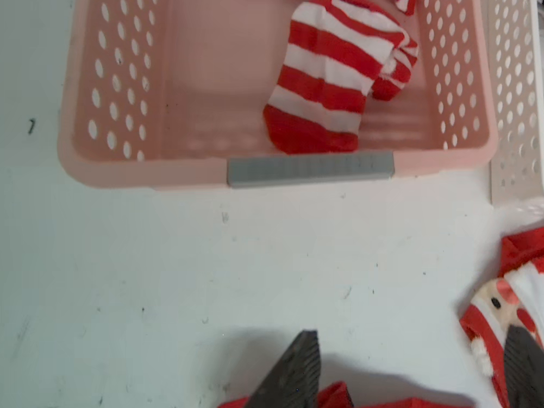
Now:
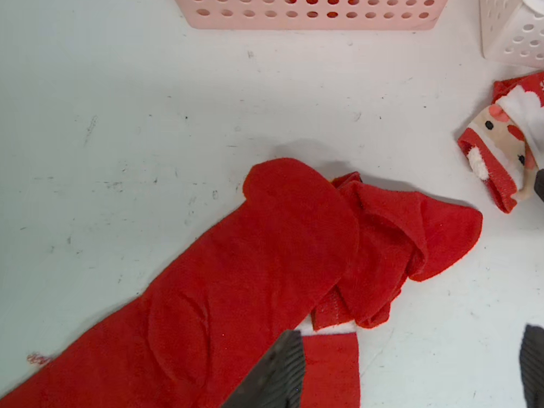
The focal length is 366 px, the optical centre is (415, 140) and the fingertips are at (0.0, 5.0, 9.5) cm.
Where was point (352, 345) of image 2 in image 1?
out of view
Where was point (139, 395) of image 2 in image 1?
out of view
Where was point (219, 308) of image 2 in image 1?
out of view
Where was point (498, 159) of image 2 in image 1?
[504, 350]
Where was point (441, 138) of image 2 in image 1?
[440, 312]
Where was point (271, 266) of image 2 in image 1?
out of view
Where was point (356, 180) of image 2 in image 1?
out of view
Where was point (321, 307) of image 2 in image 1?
out of view
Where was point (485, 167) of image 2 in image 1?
[490, 363]
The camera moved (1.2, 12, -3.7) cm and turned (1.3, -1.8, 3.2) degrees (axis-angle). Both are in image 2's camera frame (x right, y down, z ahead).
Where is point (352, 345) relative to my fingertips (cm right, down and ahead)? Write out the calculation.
In image 1: out of view, so can't triangulate
Depth by eye ≈ 22.4 cm
Right of the camera ≈ -3.8 cm
Down from the camera ≈ 11.8 cm
Offset = (right, down, depth) − fingertips = (-3.8, 11.8, 22.4) − (0.0, 5.0, 9.5) = (-3.8, 6.8, 12.9) cm
Between the fingers? no
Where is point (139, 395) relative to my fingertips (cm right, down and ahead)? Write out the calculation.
In image 1: out of view, so can't triangulate
Depth by eye ≈ 19.2 cm
Right of the camera ≈ -14.5 cm
Down from the camera ≈ 12.6 cm
Offset = (right, down, depth) − fingertips = (-14.5, 12.6, 19.2) − (0.0, 5.0, 9.5) = (-14.5, 7.6, 9.7) cm
Between the fingers? no
